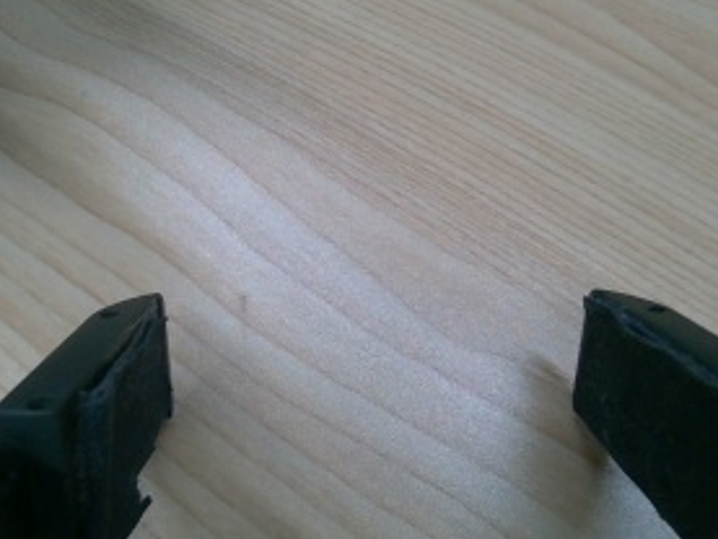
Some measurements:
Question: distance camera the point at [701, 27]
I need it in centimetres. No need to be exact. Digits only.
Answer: 17

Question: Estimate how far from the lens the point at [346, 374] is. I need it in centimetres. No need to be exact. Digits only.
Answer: 11

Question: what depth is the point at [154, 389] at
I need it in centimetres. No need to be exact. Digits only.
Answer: 8

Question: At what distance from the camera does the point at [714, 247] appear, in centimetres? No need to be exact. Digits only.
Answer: 13

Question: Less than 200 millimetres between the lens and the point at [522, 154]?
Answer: yes

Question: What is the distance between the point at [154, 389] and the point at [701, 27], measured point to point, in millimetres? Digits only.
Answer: 176

